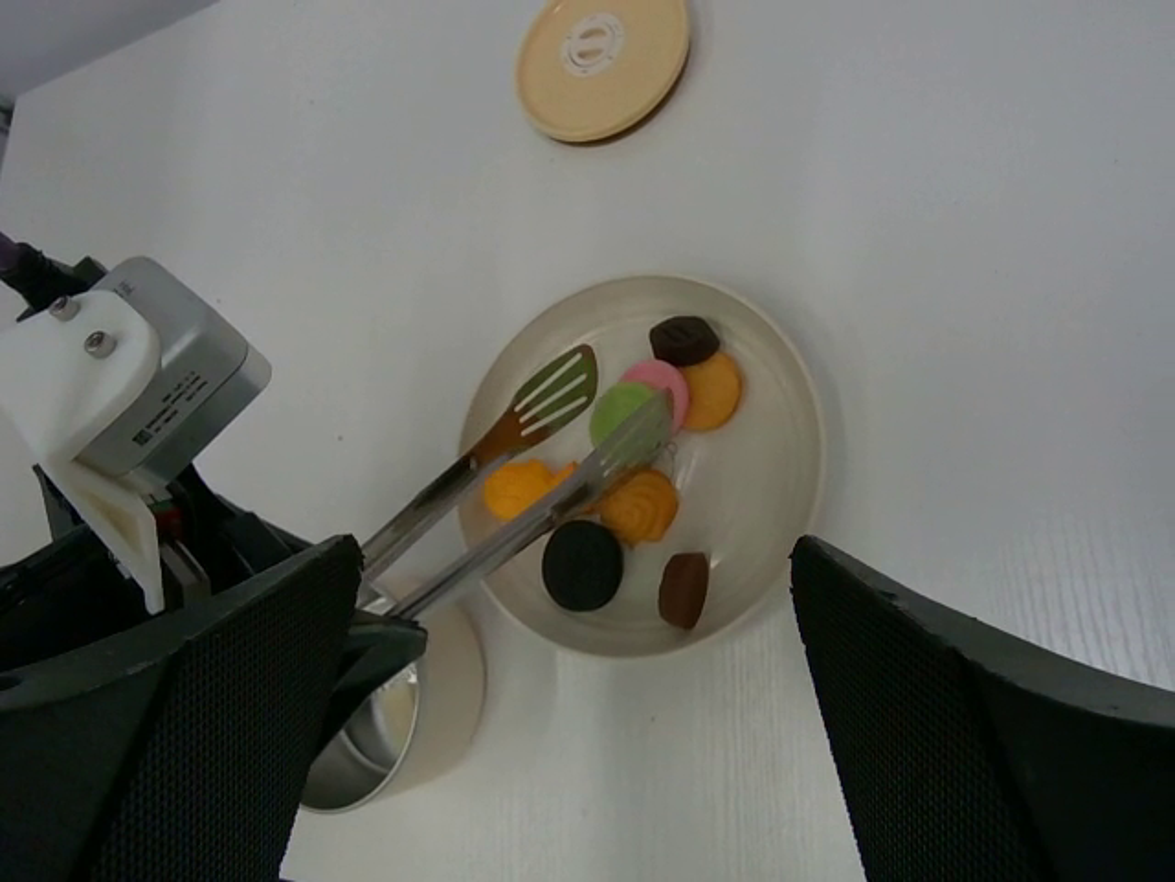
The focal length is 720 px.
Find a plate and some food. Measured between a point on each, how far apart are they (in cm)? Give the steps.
Plate: at (748, 478), depth ≈ 35.6 cm
Food: at (584, 555), depth ≈ 36.5 cm
Difference across the image ≈ 9.0 cm
Depth difference = 36.5 − 35.6 = 0.9 cm
Distance = √(difference across the image² + depth difference²) = √(9.0² + 0.9²) = 9.0 cm
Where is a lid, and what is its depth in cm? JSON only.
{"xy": [601, 63], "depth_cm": 44.5}
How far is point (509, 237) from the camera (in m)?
0.457
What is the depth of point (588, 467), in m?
0.359
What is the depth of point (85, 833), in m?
0.068
